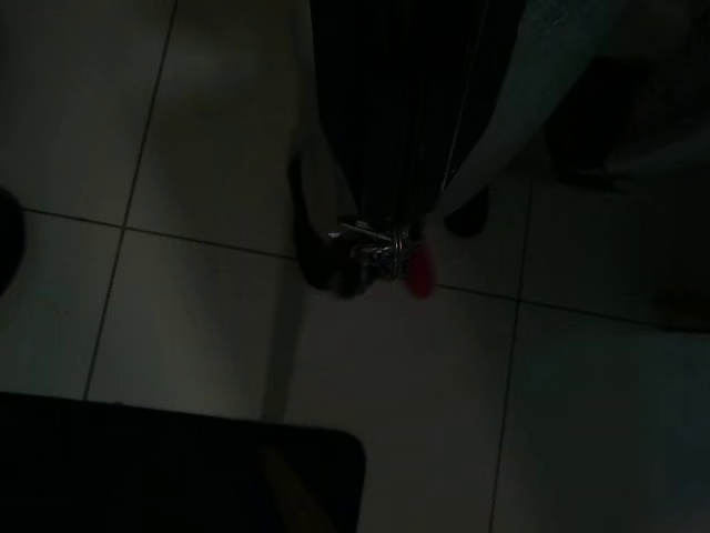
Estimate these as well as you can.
Q1. Give the 3D distance separating point [141, 264] and point [98, 258]. Measure in millimetres.
A1. About 53 mm

Q2. If I drew a straight line from point [52, 335] to point [194, 220], how long would it be? Measure in millimetres.
A2. About 229 mm

Q3. camera to point [194, 220] distance pls
Measure in millimetres.
A3. About 581 mm

Q4. how far away is point [145, 240] from point [273, 242]
Measure in millimetres.
A4. About 167 mm

Q5. What is the distance between the camera and point [98, 258]? Measure in millimetres.
A5. About 561 mm

